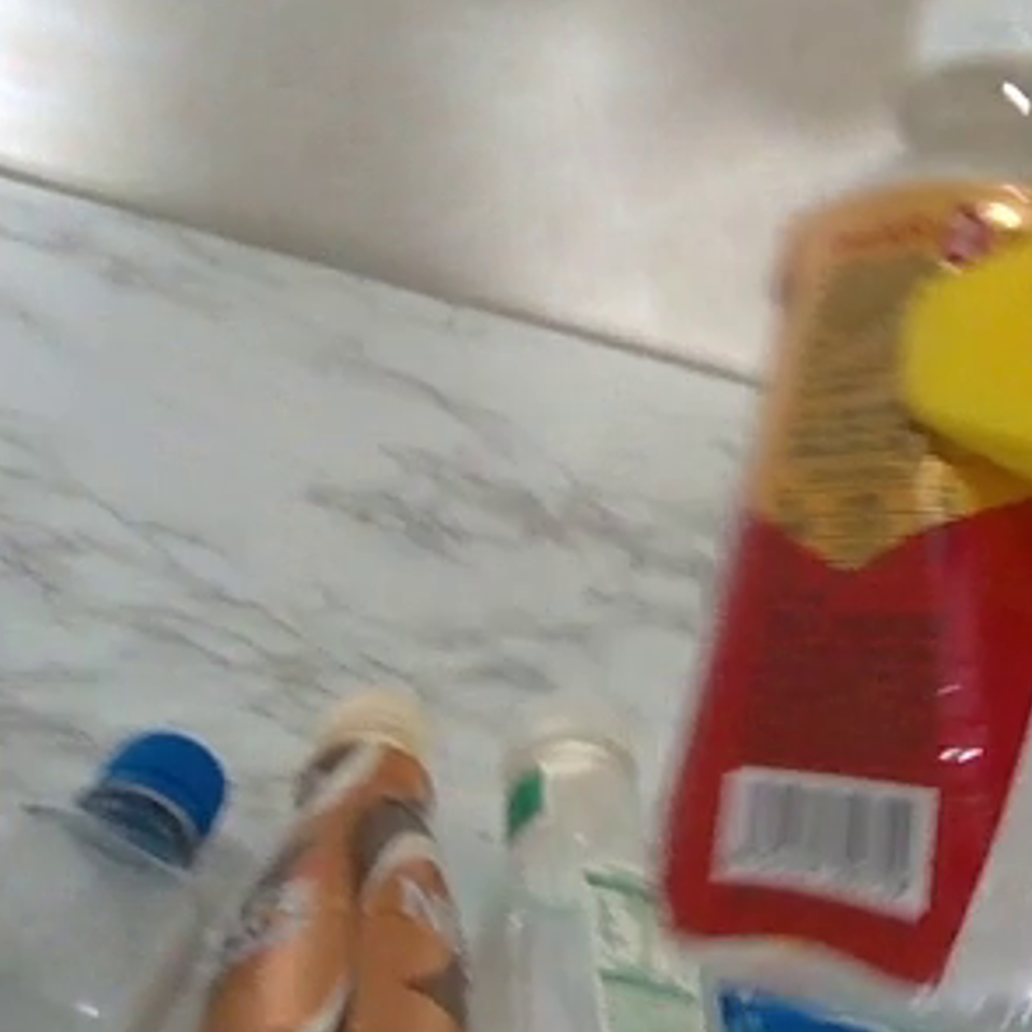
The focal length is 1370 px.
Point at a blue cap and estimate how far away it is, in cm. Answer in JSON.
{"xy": [162, 767], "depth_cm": 32.5}
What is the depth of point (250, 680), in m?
0.418
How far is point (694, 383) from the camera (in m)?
0.752
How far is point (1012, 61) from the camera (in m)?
0.184
